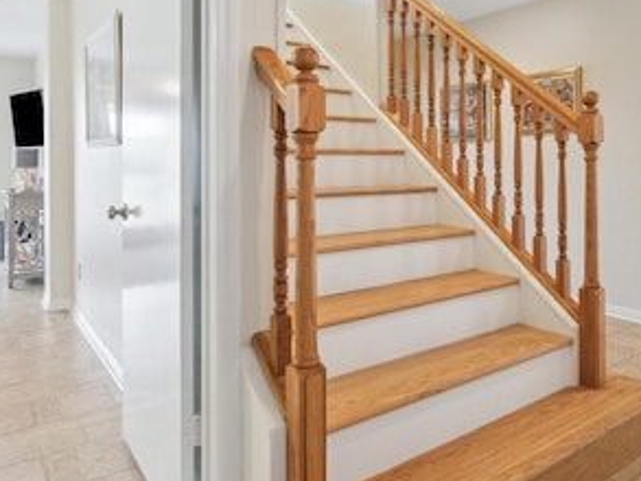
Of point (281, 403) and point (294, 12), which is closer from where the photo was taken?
point (281, 403)

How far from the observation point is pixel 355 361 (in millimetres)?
1843

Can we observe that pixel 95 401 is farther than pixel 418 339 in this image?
Yes

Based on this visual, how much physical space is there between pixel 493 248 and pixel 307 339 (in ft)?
4.24

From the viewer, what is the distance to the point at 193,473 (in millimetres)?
1751

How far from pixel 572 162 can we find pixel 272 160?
3.05 m

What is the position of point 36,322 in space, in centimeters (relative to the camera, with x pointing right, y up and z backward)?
(-190, -51, -428)

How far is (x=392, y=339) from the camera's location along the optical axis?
1.90 metres

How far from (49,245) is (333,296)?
10.3 feet

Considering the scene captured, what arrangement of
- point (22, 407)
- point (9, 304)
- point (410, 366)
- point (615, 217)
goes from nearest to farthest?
point (410, 366)
point (22, 407)
point (615, 217)
point (9, 304)

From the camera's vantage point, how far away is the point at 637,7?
318 cm

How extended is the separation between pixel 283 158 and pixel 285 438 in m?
0.71

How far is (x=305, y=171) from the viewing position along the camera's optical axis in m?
1.26

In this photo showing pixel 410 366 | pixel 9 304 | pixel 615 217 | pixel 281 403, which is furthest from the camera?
pixel 9 304

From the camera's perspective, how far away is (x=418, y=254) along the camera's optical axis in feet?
7.47

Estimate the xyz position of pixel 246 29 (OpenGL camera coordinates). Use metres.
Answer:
(-0.19, 0.59, -1.46)

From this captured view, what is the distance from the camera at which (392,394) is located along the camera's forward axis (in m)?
1.64

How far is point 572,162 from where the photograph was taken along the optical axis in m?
3.80

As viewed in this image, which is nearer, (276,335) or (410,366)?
(276,335)

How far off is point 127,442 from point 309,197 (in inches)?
60.7

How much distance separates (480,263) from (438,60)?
2733 mm

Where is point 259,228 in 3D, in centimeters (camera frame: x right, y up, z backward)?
(-15, 5, -157)

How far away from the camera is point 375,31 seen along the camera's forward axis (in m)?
3.31
